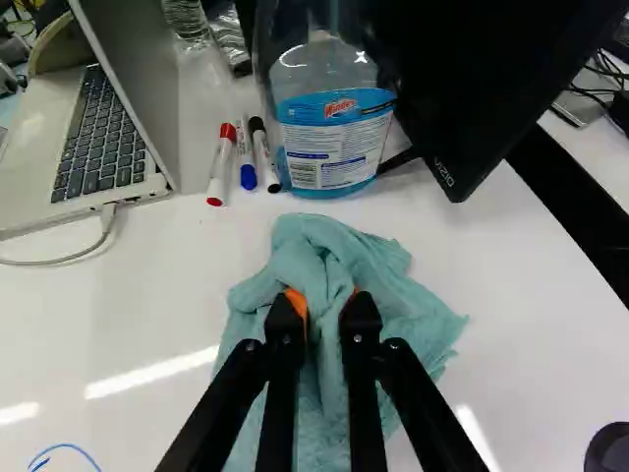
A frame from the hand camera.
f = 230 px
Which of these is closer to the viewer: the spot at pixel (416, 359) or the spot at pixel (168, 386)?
the spot at pixel (416, 359)

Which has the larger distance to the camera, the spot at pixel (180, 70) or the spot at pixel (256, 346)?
the spot at pixel (180, 70)

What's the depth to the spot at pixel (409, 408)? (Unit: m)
approx. 0.102 meters

